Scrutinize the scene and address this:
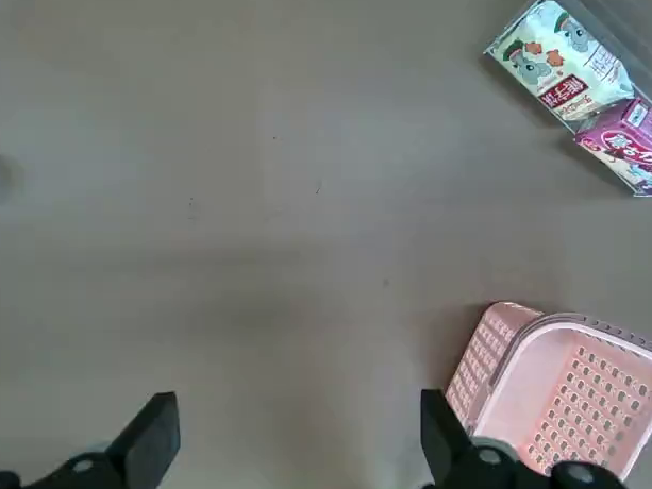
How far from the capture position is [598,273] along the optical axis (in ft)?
2.084

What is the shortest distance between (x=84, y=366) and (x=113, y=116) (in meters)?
0.404

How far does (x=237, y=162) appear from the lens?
2.032 feet

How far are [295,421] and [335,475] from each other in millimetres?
121

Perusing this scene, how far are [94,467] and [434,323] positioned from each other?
60.4 cm

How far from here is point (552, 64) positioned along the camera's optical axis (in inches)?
19.68

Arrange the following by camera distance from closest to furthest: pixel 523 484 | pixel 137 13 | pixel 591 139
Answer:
pixel 523 484
pixel 591 139
pixel 137 13

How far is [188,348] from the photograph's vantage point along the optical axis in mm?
663

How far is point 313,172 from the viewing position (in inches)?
24.42

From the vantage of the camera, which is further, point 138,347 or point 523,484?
point 138,347

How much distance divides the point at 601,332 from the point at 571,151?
0.283 metres

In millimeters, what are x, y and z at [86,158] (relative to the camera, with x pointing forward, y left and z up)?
(623, 364, 130)

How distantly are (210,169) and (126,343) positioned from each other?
0.316 meters

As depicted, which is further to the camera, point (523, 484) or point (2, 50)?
point (2, 50)

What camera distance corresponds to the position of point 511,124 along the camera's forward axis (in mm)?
606

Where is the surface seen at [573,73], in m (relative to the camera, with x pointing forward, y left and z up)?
(0.494, -0.298, 0.205)

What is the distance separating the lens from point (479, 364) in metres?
0.575

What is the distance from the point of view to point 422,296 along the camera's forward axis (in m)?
0.645

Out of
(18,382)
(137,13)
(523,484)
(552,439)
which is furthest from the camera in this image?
(18,382)

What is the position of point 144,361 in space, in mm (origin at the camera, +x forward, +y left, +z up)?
(668, 298, -193)

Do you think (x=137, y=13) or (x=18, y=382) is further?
(x=18, y=382)

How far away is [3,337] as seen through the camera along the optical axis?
2.186 feet

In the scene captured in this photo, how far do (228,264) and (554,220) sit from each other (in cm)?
50.6
